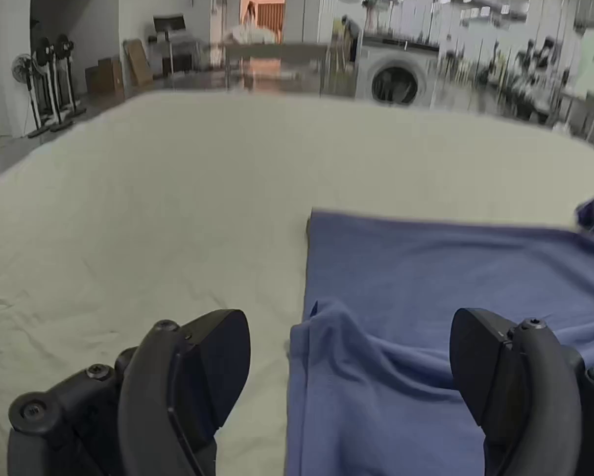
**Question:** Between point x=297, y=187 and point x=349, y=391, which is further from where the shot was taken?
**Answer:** point x=297, y=187

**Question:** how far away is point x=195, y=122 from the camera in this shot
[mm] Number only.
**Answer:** 661

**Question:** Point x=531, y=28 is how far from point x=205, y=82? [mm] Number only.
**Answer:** 7524

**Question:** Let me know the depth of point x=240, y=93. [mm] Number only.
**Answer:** 910

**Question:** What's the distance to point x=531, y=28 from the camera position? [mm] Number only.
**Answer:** 3515

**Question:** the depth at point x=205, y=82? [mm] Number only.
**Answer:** 4248

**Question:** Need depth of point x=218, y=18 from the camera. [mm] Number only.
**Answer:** 4984

